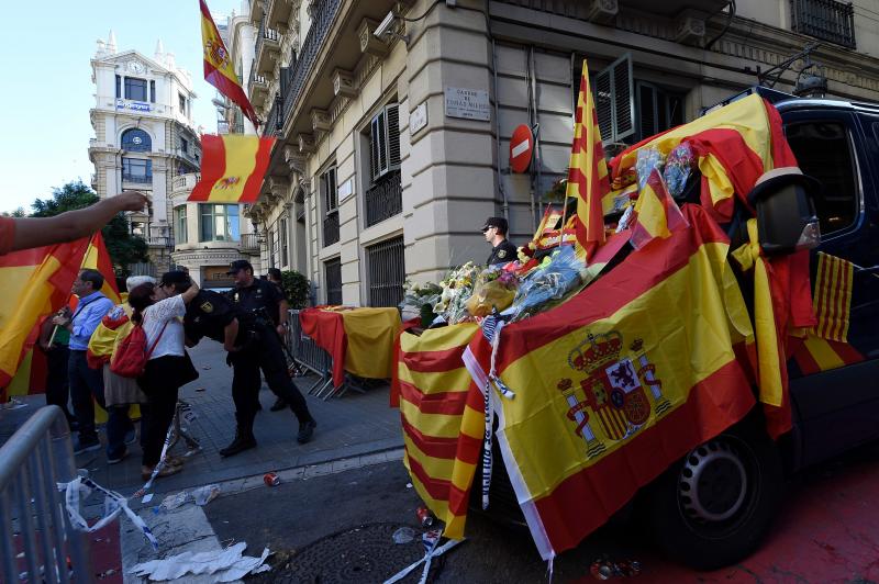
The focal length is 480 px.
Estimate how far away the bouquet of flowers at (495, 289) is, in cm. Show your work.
Opposite edges: (468, 299), (514, 299)
Real size ~ 23.8 cm
Size in pixels = 514 - 468 = 46 px
Depth = focal length * real size / size in pixels = 480 * 23.8 / 46 = 248.3 cm
